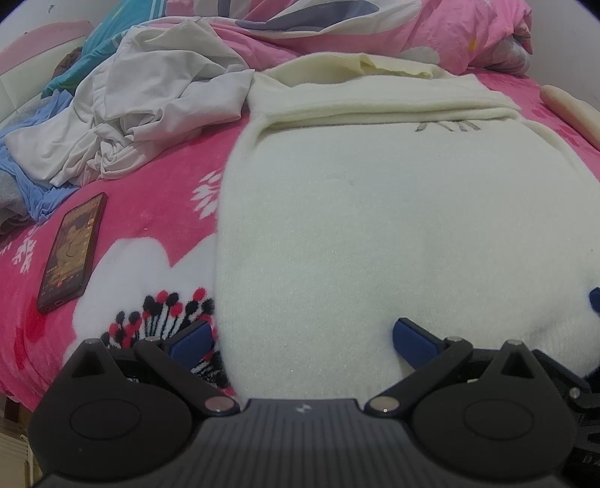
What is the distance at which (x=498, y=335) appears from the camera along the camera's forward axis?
0.436ft

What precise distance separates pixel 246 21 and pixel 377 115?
0.317 metres

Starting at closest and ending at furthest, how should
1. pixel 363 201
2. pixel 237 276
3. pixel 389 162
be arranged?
pixel 237 276 → pixel 363 201 → pixel 389 162

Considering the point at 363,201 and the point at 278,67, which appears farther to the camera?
the point at 278,67

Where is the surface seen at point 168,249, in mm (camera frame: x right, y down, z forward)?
(-107, -6, 209)

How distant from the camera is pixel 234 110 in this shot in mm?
345

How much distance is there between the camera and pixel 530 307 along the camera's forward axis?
0.449ft

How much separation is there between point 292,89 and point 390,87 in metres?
0.150

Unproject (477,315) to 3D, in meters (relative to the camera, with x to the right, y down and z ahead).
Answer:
(0.106, 0.035, 0.142)

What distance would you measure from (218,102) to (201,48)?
0.125 meters

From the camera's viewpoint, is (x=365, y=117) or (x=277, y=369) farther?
(x=365, y=117)

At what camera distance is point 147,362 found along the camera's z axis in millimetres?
76

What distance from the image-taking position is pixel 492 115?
0.956 ft

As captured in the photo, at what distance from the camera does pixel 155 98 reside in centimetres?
31.1

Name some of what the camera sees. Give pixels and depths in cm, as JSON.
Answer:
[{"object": "bed", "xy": [157, 195], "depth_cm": 26.3}, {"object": "cream sweater", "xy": [374, 225], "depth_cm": 19.1}]

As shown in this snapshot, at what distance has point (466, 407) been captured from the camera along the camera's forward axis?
5.2cm

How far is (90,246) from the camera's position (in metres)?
0.224

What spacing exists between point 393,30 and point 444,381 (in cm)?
52.4
